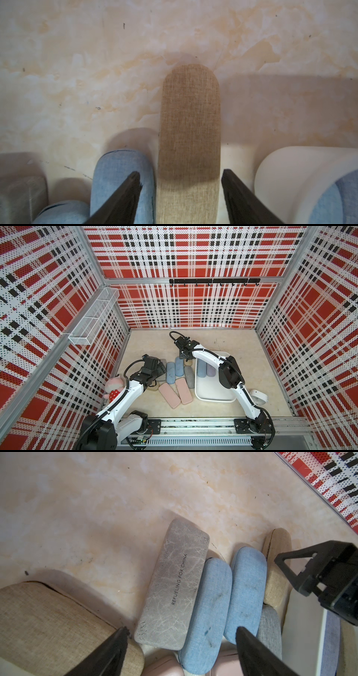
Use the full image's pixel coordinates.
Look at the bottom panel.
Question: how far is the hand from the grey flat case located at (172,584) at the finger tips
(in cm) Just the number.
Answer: 7.4

